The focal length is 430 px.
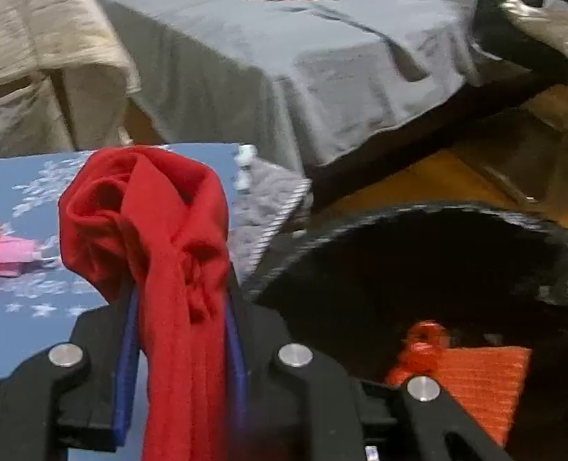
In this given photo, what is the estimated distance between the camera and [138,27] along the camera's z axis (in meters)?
1.350

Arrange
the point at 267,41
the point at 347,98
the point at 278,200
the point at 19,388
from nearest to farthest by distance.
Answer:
1. the point at 19,388
2. the point at 278,200
3. the point at 267,41
4. the point at 347,98

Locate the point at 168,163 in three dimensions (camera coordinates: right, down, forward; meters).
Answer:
(-0.036, -0.021, 0.130)

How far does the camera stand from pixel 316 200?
3.622 ft

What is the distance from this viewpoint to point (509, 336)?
1.126 ft

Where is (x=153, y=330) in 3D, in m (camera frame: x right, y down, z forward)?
(-0.029, 0.023, 0.091)

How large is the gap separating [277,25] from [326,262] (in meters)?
0.765

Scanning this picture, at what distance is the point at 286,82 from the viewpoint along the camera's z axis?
0.811m

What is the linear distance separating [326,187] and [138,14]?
36.24 inches

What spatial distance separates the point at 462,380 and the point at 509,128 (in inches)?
54.05

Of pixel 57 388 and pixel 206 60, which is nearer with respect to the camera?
pixel 57 388

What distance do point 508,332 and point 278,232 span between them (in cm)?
30.0

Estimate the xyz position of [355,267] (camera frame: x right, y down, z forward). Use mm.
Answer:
(61, 32, 357)

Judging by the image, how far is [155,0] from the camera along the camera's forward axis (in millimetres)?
1360

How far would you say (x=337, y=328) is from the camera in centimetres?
35.4

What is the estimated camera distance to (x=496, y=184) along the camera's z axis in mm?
1192

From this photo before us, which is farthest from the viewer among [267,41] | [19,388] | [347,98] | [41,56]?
[347,98]

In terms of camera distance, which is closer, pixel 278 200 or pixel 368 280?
pixel 368 280

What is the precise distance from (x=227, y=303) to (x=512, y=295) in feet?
1.057

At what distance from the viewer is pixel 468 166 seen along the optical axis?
4.161 feet

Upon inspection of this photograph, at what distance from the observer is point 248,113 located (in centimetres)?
91.0

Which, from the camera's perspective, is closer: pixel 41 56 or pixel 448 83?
pixel 41 56

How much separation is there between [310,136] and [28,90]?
175.3 centimetres
